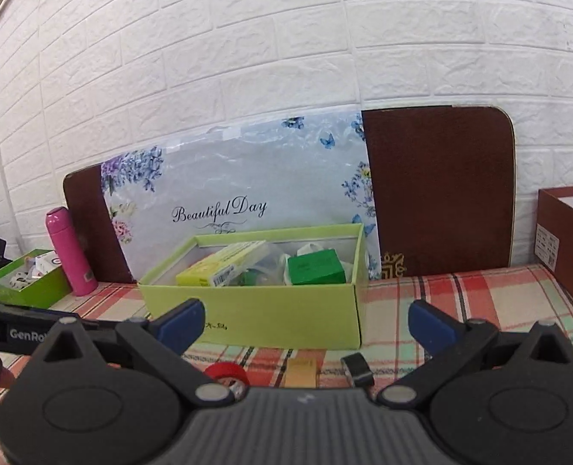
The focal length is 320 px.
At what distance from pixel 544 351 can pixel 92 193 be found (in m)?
0.70

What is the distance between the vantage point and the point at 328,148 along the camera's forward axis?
417 millimetres

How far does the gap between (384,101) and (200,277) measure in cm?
33.1

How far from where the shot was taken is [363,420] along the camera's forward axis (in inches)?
1.93

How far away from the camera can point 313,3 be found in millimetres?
365

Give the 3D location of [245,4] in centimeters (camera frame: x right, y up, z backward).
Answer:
(-6.7, 34.1, -38.6)

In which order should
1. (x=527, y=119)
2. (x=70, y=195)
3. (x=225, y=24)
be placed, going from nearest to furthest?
(x=527, y=119) < (x=225, y=24) < (x=70, y=195)

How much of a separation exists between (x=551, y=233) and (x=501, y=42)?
282mm

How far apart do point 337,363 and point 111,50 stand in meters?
0.64

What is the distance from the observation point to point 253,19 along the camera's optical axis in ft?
1.29

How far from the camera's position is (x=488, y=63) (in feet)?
1.09

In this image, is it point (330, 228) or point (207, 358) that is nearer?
point (207, 358)

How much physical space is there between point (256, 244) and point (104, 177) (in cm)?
34.8

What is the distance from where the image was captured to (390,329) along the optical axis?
349 mm

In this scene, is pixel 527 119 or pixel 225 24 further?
pixel 225 24

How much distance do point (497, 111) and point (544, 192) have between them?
137 millimetres

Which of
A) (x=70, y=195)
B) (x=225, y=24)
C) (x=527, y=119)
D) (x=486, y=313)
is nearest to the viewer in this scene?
(x=486, y=313)

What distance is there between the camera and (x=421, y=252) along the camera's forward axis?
434mm

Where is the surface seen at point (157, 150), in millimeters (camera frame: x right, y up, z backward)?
(-216, 135, -489)

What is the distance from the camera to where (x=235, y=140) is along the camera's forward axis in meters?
0.45

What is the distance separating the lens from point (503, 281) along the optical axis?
1.174ft

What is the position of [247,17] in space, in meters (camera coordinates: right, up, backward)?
(-0.063, 0.320, -0.394)

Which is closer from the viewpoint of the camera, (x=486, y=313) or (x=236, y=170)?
(x=486, y=313)
